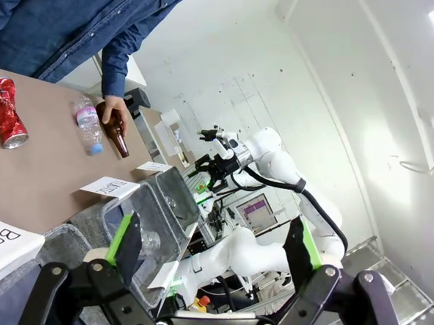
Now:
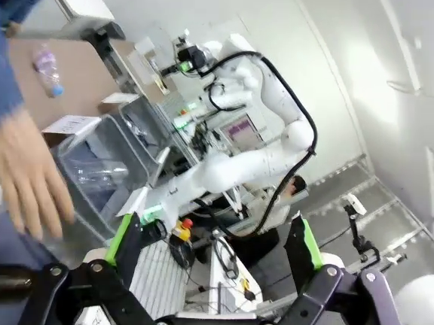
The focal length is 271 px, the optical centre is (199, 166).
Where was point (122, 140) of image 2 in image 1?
[157, 209]
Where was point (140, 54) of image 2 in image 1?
[166, 125]
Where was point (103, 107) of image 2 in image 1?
[138, 174]
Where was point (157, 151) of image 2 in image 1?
[184, 225]
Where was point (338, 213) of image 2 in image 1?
hidden
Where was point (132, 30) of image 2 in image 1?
[156, 99]
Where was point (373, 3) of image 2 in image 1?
[392, 84]
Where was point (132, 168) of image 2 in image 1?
[163, 240]
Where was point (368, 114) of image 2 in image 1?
[381, 196]
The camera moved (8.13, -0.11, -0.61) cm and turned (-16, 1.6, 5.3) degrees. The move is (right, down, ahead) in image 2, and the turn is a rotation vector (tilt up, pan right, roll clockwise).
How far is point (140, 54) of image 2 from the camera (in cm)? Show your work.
In image 1: (166, 125)
Lens distortion: too large to triangulate
Depth ≈ 209.3 cm
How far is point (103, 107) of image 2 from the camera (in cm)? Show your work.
In image 1: (138, 174)
Lens distortion: too large to triangulate
Depth ≈ 88.3 cm
